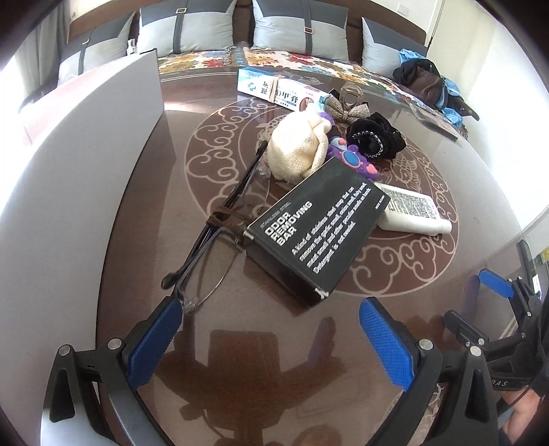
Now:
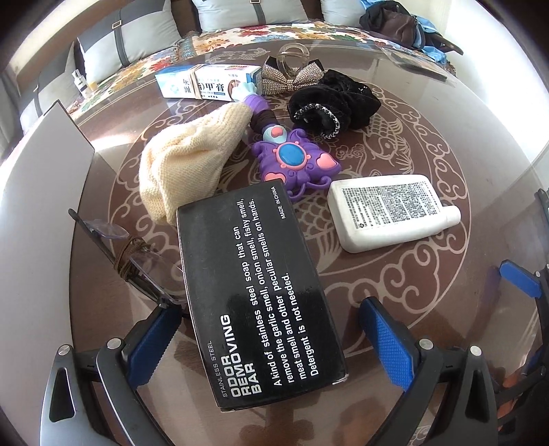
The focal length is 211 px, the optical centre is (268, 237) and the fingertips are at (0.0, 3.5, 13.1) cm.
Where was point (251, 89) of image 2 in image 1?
[322, 108]
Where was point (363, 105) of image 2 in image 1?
[395, 142]
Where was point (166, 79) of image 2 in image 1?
[248, 76]
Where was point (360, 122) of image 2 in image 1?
[391, 153]
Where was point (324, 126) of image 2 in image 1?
[369, 148]
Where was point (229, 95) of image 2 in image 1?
[299, 108]
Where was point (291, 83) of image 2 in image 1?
[346, 114]
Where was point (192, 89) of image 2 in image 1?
[269, 92]
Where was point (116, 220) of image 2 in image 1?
[194, 164]
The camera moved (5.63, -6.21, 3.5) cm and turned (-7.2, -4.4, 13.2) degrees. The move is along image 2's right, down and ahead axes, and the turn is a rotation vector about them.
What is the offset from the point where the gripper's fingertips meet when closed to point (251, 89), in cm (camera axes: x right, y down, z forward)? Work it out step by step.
In image 1: (322, 108)
Lens distortion: too large to triangulate
Estimated depth ≈ 15.6 cm
Right of the camera ≈ -1.6 cm
Down from the camera ≈ -13.4 cm
Offset = (right, down, depth) - fingertips = (-1.6, -13.4, 15.6) - (0.0, 3.5, 13.1) = (-1.6, -16.9, 2.5) cm
Between the fingers? no
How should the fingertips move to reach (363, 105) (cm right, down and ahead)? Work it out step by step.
In image 1: (395, 142)
Lens distortion: too large to triangulate
Estimated depth ≈ 14.4 cm
Right of the camera ≈ 8.2 cm
Down from the camera ≈ -11.6 cm
Offset = (right, down, depth) - fingertips = (8.2, -11.6, 14.4) - (0.0, 3.5, 13.1) = (8.2, -15.1, 1.3) cm
Between the fingers? no
